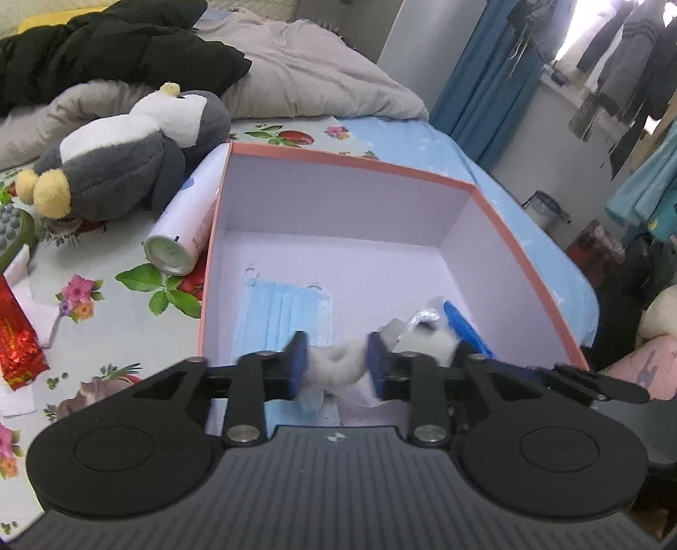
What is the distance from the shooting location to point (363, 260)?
390mm

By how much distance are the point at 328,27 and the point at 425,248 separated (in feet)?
6.324

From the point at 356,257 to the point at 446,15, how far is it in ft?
6.636

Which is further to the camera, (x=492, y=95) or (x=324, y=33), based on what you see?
(x=492, y=95)

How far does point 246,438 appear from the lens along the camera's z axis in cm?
5.7

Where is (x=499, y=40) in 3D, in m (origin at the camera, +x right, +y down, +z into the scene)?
(1.113, -1.562, 1.554)

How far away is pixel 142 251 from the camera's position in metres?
0.305

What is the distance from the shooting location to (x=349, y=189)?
350 millimetres

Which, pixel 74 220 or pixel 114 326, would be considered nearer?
pixel 114 326

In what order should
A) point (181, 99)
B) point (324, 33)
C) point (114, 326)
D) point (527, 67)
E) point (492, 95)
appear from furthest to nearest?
point (492, 95) → point (527, 67) → point (324, 33) → point (181, 99) → point (114, 326)

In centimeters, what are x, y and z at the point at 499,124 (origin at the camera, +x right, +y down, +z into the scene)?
(112.2, -99.1, 183.9)

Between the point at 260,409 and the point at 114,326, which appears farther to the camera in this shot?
the point at 114,326

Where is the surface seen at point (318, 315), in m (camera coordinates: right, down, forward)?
(-0.020, 0.050, 0.317)

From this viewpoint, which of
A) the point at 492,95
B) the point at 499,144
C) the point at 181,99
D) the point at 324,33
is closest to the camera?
the point at 181,99

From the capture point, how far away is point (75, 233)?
0.933ft

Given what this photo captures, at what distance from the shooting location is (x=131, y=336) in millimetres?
244

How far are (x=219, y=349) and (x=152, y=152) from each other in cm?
22.8

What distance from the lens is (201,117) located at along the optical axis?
352 millimetres

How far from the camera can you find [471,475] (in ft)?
0.142

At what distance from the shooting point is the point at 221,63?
412mm

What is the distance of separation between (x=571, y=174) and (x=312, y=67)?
1.871 m

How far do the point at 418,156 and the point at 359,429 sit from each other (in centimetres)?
68.4

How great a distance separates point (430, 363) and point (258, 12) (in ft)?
6.426
